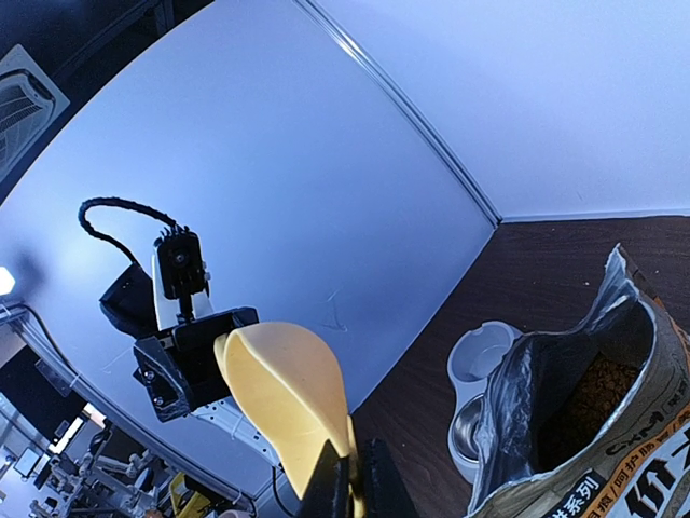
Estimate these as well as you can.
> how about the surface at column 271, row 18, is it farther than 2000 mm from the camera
no
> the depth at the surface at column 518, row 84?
607 mm
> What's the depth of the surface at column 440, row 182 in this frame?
941 mm
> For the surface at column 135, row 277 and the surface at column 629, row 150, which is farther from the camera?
the surface at column 629, row 150
